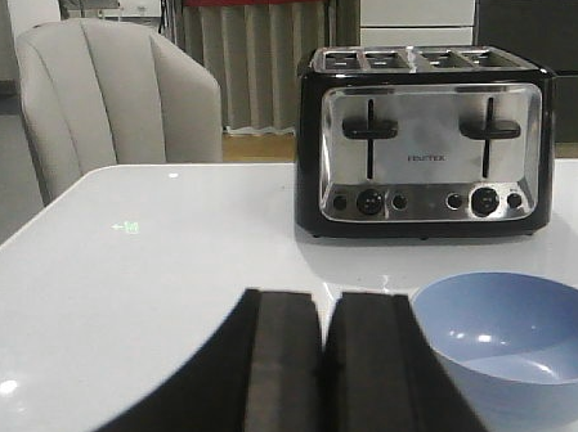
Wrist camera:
<question>closer to camera: the spot at pixel 435,57 or the spot at pixel 166,85?</question>
<answer>spot at pixel 435,57</answer>
<question>Tell me how far it is between the spot at pixel 435,57 and the spot at pixel 148,381. Give it in metres. Just the number.</question>
<answer>0.477</answer>
<question>The spot at pixel 104,320: how much farther than the spot at pixel 148,381 (metres)? Just the number.</question>
<answer>0.080</answer>
<question>The spot at pixel 184,219 or the spot at pixel 393,328, farther from camera?</question>
<answer>spot at pixel 184,219</answer>
<question>What distance is there between the spot at pixel 184,219 and the spot at pixel 104,320 (metres)? Just the number.</question>
<answer>0.224</answer>
